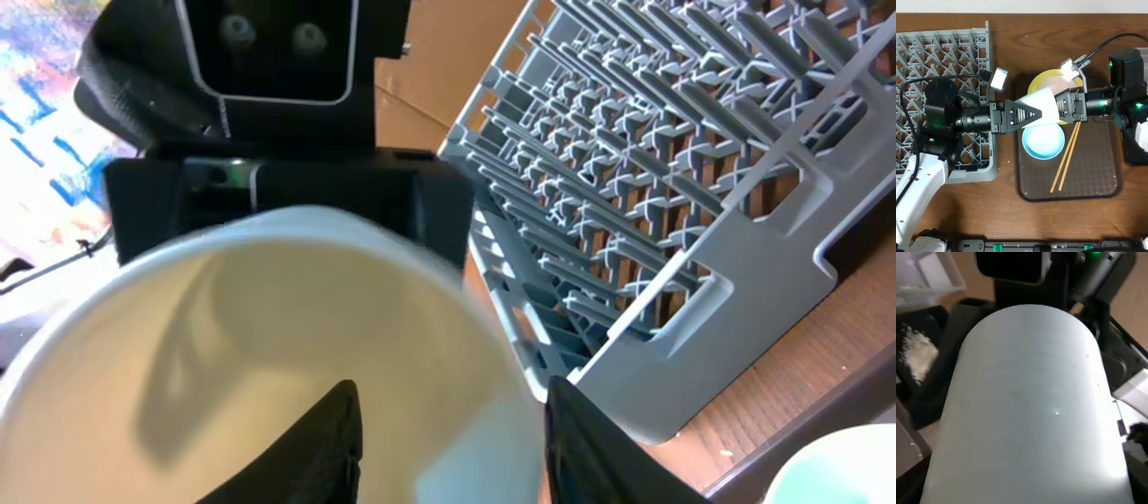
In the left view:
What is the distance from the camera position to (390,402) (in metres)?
0.120

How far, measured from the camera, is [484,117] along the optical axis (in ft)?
2.153

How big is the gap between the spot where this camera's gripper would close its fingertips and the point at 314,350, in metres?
0.044

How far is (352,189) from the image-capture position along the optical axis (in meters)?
0.136

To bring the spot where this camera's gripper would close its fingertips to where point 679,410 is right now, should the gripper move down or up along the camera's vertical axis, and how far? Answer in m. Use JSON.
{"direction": "down", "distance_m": 0.073}

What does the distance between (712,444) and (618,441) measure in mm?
285

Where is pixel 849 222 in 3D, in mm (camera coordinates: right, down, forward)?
(220, -14, 244)

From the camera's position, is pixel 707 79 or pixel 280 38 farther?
pixel 707 79

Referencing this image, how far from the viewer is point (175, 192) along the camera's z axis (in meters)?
0.121

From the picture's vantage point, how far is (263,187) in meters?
0.129

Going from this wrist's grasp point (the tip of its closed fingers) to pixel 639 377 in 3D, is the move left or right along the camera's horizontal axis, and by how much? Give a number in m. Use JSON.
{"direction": "right", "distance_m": 0.122}

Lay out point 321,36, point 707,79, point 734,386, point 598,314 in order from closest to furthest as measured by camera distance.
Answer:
point 321,36 < point 734,386 < point 598,314 < point 707,79

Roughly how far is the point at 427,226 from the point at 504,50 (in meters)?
0.572

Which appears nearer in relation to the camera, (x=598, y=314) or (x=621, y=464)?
(x=621, y=464)

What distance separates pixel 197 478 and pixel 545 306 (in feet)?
1.143

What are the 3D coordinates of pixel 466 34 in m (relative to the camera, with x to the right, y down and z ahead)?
(0.040, -0.374, 0.785)

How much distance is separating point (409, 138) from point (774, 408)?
2.416 ft

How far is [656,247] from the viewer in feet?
1.243

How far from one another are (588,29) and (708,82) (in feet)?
0.728

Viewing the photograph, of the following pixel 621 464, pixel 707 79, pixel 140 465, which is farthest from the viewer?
pixel 707 79

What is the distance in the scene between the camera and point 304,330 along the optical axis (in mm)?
119

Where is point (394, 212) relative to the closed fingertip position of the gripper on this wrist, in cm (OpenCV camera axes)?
(-1.5, -4.6, 4.7)

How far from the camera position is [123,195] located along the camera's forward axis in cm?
11.6

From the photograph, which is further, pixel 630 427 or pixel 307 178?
pixel 630 427

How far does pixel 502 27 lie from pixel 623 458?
832mm

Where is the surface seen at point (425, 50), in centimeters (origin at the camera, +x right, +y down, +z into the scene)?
(-3.3, -35.0, 79.9)

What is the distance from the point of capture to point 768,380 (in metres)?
0.277
